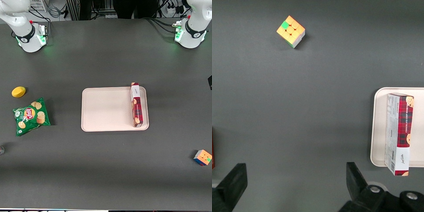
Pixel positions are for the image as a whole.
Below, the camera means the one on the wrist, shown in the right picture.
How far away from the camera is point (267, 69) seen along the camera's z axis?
1.771ft

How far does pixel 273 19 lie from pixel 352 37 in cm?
24.9

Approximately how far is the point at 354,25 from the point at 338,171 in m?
0.48

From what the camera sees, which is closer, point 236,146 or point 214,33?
point 214,33

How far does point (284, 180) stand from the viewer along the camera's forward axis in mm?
596

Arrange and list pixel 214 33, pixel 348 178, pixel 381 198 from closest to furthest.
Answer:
pixel 381 198 < pixel 348 178 < pixel 214 33

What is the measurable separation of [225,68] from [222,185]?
0.52 m

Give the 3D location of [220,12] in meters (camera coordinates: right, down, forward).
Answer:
(-0.301, -0.289, 0.511)

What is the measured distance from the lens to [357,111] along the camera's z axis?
569 millimetres

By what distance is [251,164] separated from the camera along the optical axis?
22.97 inches

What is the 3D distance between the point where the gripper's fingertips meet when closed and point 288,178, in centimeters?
48.5

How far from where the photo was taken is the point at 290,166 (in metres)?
0.59

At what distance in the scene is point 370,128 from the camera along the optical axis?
58.0 cm

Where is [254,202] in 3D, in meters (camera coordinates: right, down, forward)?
(-0.232, 0.353, 0.605)

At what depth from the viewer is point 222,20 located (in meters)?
0.52

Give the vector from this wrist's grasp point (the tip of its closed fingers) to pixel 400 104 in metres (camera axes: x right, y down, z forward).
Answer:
(0.249, -0.059, 0.321)

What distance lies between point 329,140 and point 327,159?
2.82 inches

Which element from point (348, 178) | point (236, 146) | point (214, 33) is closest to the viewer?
point (348, 178)

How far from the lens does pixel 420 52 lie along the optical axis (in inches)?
21.65

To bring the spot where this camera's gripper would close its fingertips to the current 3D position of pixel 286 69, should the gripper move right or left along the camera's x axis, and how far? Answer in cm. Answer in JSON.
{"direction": "left", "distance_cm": 7.9}

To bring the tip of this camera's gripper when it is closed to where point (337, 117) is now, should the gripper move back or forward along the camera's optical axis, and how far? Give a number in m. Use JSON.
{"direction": "forward", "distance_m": 0.408}

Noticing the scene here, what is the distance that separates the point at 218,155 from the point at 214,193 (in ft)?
1.86

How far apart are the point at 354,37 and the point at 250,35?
322 millimetres

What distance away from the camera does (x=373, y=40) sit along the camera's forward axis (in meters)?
0.54

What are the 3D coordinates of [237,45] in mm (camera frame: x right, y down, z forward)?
(-253, -190, 526)

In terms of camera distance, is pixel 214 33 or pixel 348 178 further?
pixel 214 33
